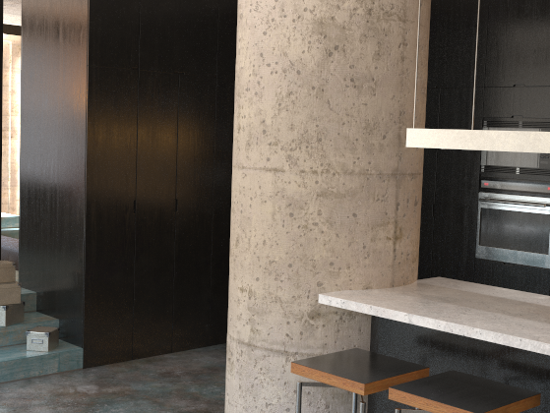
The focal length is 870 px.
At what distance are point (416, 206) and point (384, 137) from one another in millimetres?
490

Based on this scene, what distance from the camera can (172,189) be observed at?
265 inches

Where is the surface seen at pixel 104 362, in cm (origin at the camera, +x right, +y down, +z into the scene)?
(-125, 115, 645)

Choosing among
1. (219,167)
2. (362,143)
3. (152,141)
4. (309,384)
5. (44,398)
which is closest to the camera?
(309,384)

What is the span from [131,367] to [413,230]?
8.80 feet

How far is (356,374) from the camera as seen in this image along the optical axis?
3.83 metres

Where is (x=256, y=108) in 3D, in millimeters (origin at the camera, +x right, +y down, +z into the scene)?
(-98, -515, 4599)

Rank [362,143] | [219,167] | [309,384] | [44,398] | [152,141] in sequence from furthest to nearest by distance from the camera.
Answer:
[219,167]
[152,141]
[44,398]
[362,143]
[309,384]

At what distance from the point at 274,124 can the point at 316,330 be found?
3.58 feet

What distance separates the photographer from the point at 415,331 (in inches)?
171

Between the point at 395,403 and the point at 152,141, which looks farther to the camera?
the point at 152,141

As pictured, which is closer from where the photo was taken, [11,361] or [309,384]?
[309,384]

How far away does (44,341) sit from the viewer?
6186 millimetres

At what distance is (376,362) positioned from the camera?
159 inches

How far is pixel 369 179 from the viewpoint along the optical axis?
4476mm

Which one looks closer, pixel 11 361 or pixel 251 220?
pixel 251 220

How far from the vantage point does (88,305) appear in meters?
6.32

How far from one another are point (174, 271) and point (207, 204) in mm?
603

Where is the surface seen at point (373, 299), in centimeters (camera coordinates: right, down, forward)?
(48, 46, 426)

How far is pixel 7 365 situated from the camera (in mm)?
5929

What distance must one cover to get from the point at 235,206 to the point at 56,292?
2.36 m

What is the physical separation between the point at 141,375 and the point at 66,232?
1.18 metres

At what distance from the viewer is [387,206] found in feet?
14.9
